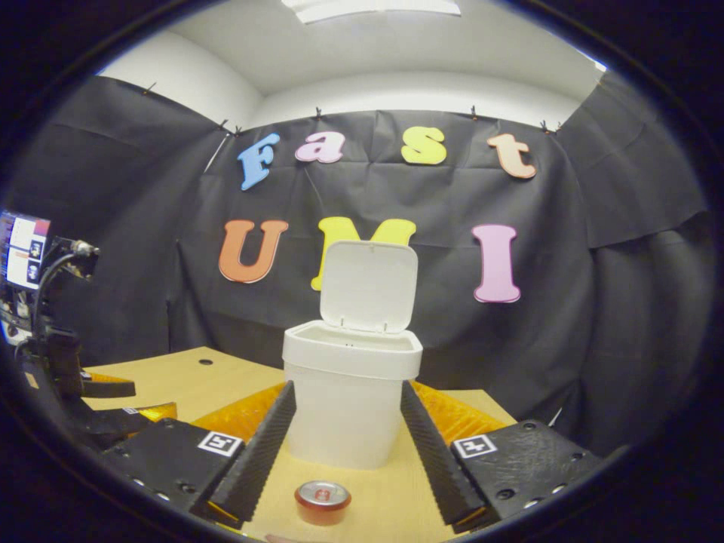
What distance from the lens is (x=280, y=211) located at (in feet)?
3.024

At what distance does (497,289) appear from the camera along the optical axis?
0.694 metres

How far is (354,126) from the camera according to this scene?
0.967m

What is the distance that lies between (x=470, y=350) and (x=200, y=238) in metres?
1.236

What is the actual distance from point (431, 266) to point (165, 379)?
95.8 cm

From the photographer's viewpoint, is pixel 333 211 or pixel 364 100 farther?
pixel 364 100

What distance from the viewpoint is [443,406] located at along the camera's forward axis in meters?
0.103

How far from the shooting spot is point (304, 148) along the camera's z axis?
3.167ft

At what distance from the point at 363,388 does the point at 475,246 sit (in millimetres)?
665

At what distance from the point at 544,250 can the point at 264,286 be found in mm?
1053

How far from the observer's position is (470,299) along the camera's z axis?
0.722 metres

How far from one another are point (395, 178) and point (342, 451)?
3.134 ft

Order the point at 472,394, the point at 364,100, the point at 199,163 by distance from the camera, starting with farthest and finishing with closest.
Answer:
the point at 364,100 → the point at 199,163 → the point at 472,394

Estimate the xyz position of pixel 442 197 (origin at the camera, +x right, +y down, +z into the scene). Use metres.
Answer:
(0.299, -0.314, 0.820)

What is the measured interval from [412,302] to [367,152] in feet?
2.603

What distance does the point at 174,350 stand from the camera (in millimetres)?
841

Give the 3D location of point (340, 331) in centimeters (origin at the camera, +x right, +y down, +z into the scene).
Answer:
(-4.3, 13.8, 47.2)

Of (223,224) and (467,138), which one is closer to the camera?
(467,138)

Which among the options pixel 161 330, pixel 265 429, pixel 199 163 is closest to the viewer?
pixel 265 429

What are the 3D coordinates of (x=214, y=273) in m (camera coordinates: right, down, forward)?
(-0.638, 0.004, 0.902)

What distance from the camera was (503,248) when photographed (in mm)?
709

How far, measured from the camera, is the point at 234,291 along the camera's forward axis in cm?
87.2

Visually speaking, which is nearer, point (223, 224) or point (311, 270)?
point (311, 270)
